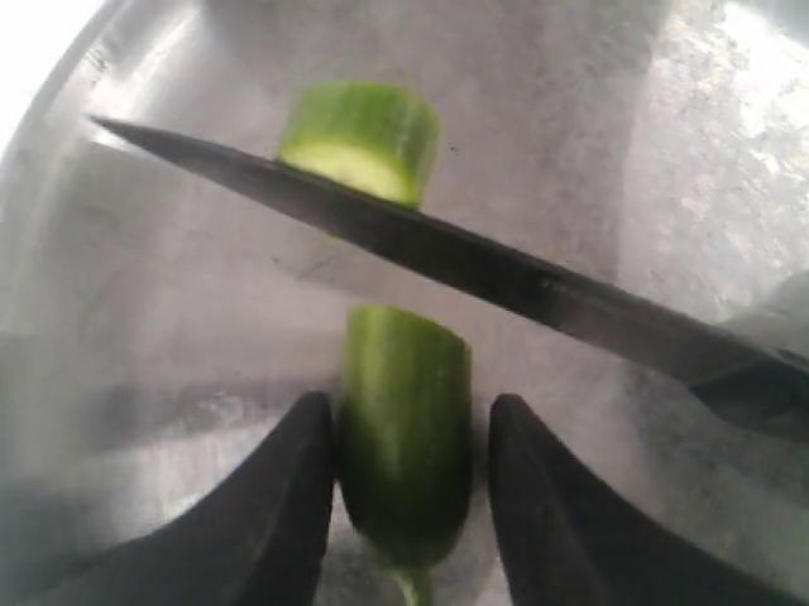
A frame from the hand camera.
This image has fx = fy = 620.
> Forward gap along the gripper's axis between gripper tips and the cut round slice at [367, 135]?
17 mm
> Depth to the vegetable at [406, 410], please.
104 mm
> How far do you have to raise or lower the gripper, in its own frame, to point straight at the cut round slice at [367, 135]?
up 56 mm
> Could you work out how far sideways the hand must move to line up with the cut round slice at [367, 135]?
left 8 mm
